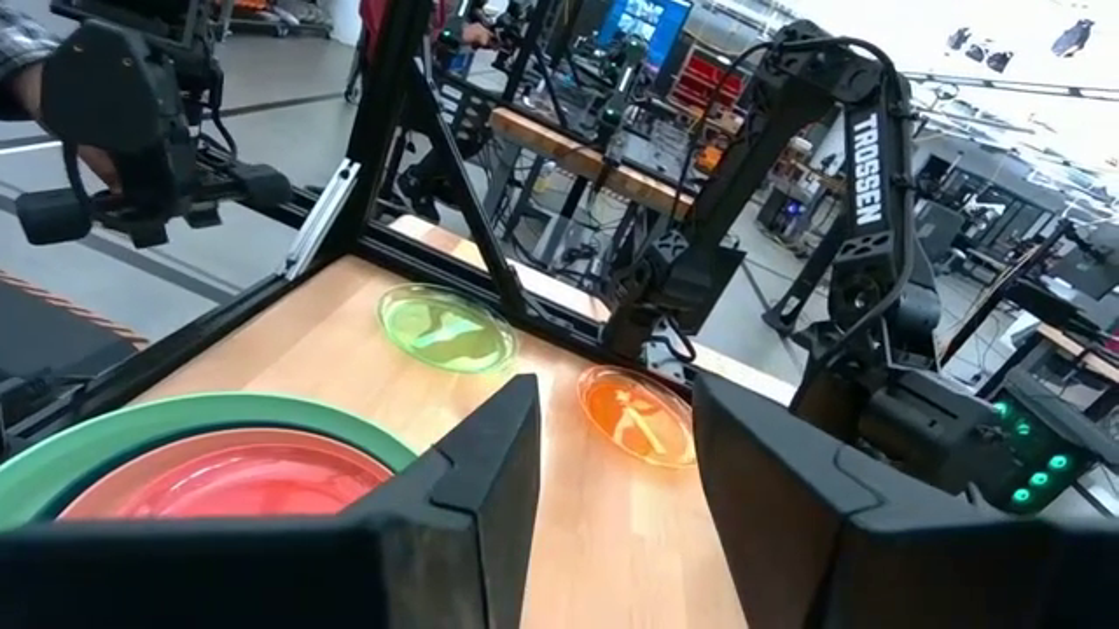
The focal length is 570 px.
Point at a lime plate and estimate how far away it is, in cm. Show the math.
Position in the image: (444, 329)
Endpoints: (378, 307), (514, 352)
Apparent span = sqrt((514 - 378)^2 + (352 - 307)^2) = 143 px
Real span: about 15.3 cm
Distance from the camera = focal length * real span / apparent span = 570 * 15.3 / 143 = 61.0 cm
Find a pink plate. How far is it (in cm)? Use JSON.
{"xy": [250, 472], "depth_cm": 33.3}
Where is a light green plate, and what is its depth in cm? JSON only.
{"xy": [56, 469], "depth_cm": 28.7}
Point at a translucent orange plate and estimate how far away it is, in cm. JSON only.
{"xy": [639, 413], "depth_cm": 62.3}
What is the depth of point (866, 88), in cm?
46.3
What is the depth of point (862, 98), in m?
0.466
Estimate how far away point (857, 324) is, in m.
0.423
